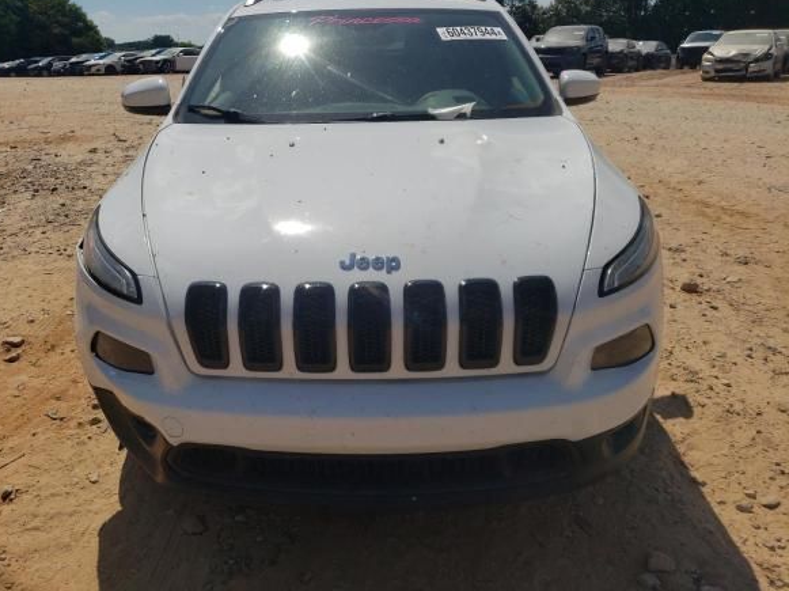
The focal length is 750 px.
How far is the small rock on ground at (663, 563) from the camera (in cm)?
228.1
